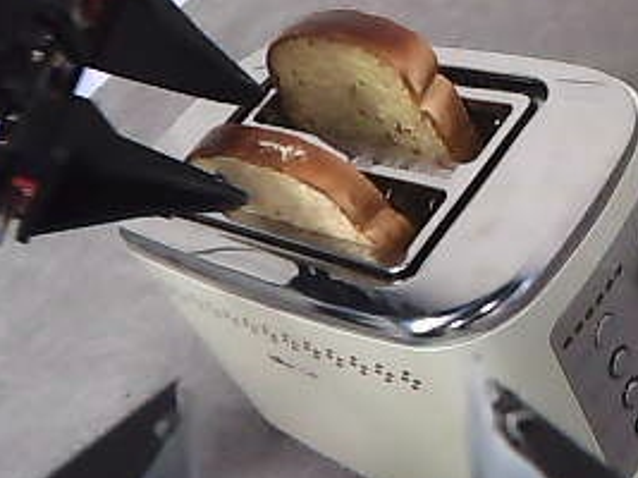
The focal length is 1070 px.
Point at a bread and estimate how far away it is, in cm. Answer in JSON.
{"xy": [299, 185], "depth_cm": 43.0}
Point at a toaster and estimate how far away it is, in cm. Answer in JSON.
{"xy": [548, 280], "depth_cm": 39.5}
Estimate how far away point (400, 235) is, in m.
0.430
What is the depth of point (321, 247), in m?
0.444
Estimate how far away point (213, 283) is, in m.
0.475
